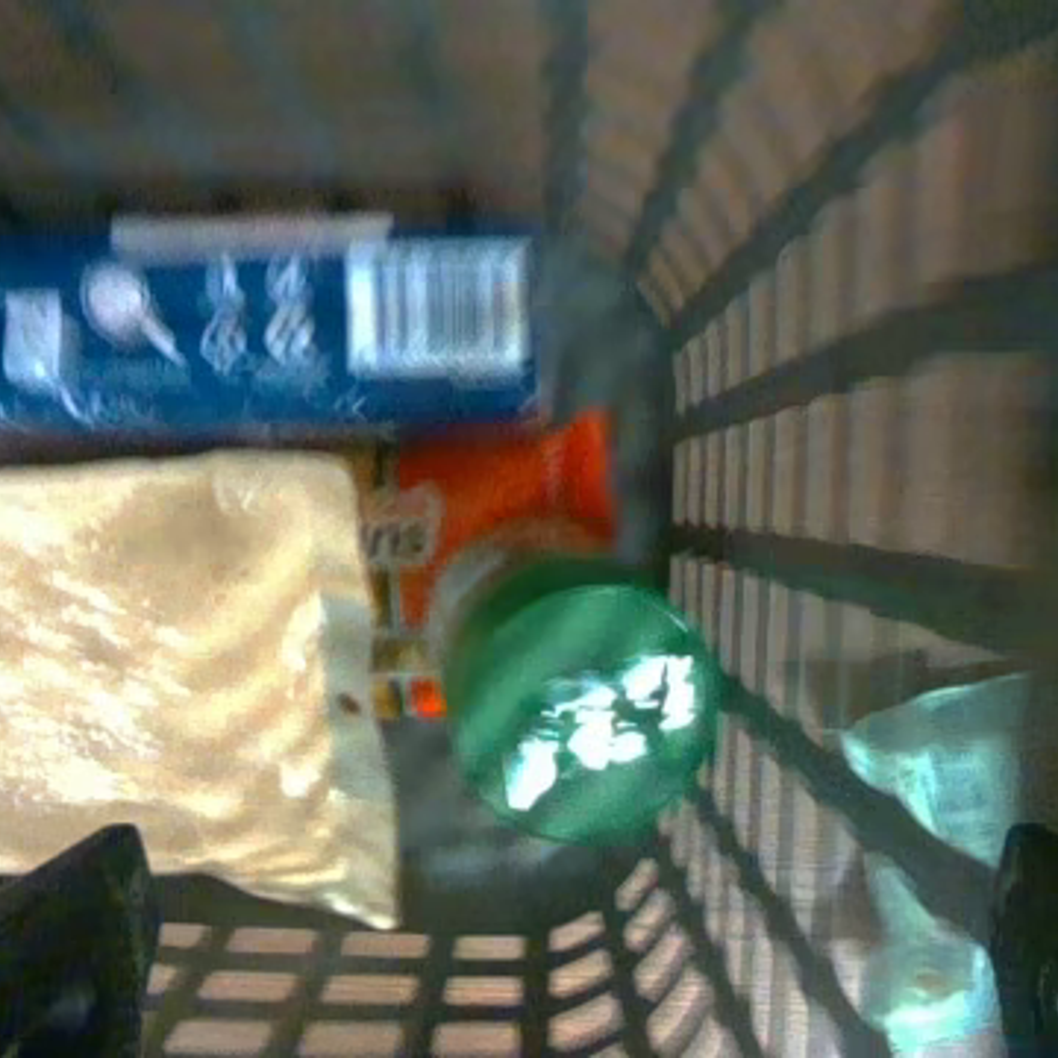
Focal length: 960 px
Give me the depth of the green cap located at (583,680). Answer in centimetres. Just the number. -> 21.1
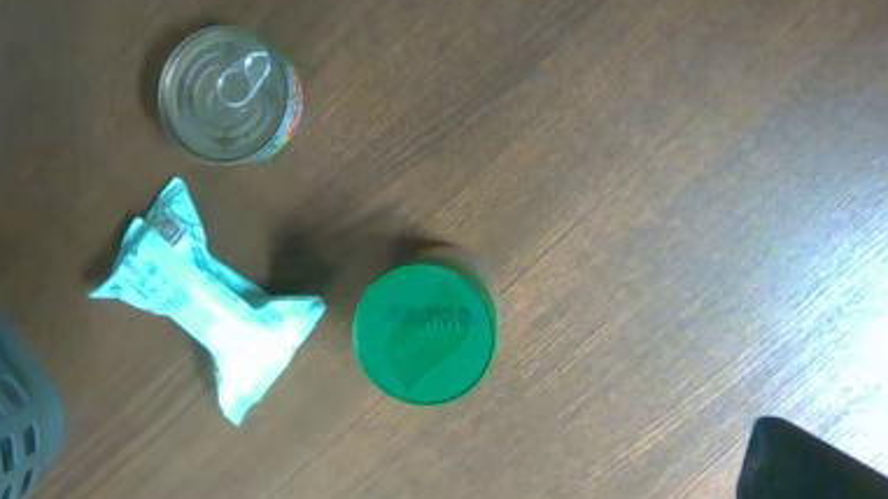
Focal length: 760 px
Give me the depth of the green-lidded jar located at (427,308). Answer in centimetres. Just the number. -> 34.6
